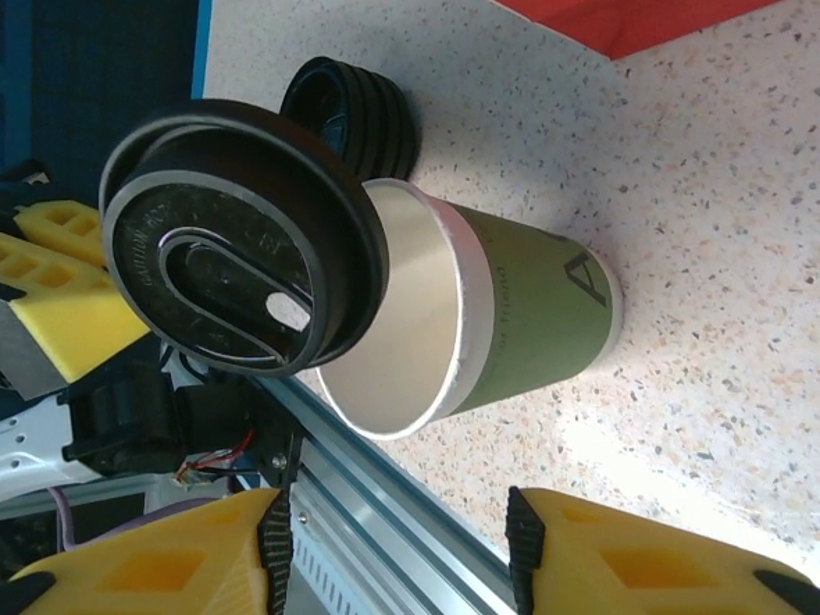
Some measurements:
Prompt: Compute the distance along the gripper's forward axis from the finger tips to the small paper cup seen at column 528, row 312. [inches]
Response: 3.5

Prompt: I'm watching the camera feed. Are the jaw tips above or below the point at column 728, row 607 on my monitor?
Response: above

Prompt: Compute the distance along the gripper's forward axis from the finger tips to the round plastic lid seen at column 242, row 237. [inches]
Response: 2.7

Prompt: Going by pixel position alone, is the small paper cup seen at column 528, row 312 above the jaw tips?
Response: yes

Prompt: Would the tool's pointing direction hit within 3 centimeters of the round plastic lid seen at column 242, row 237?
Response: no

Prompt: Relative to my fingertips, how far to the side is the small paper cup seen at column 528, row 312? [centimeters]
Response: 4.3 to the right

